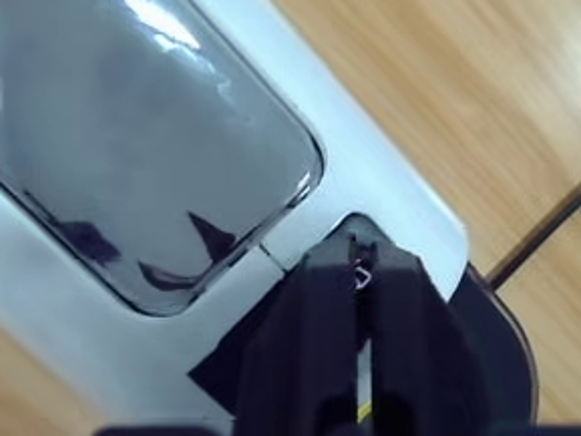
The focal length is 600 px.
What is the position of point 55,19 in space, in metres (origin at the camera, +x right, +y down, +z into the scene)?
(-0.043, -0.036, 0.120)

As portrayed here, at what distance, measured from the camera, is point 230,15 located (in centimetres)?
12.9

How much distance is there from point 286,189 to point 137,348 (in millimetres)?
43

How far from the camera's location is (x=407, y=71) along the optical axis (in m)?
0.365

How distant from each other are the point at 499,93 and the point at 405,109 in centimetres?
6.5

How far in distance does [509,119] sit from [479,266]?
0.095 metres

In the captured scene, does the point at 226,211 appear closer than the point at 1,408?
Yes

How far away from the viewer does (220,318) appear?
0.119 metres

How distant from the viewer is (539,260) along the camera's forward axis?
14.51 inches

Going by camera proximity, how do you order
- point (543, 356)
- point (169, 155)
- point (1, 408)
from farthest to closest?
1. point (543, 356)
2. point (1, 408)
3. point (169, 155)

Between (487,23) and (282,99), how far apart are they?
0.296 m

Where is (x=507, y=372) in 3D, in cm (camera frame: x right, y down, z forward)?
(6.8, 4.8, 17.7)

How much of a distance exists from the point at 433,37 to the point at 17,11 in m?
0.295

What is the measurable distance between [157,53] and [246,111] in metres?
0.019

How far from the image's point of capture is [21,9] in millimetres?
119

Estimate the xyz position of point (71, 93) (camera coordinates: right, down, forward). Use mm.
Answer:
(-40, -23, 119)

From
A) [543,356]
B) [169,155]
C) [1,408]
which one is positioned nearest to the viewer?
[169,155]

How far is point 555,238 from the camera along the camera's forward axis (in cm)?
37.2

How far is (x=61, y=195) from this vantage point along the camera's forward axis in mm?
117

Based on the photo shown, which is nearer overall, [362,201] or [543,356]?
[362,201]

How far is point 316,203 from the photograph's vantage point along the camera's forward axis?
4.86 inches

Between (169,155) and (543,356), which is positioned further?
(543,356)

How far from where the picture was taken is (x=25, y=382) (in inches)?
12.24
